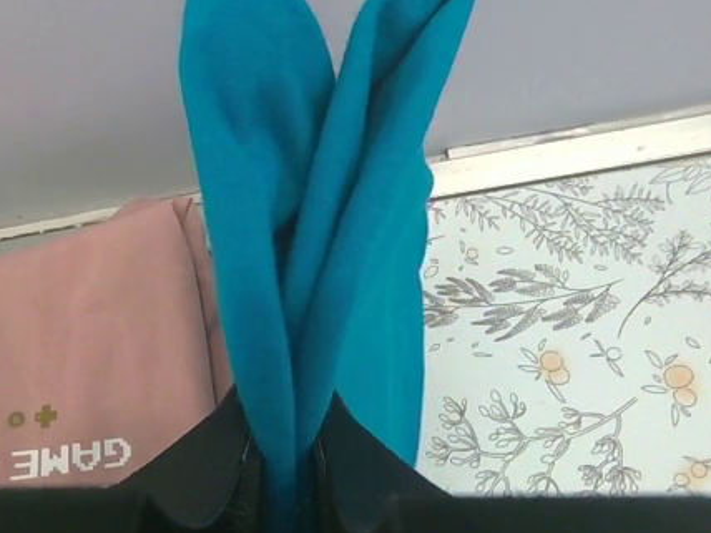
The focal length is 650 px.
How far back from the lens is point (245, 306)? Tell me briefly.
Depth: 11.1 cm.
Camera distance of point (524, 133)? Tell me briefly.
I'd estimate 36.7 cm.
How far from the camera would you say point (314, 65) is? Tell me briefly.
Roughly 14.5 cm.
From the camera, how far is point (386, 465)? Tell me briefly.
8.6 cm from the camera.
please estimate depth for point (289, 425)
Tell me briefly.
10.3 cm from the camera.
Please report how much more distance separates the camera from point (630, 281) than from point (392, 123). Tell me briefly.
Close to 18.8 cm.
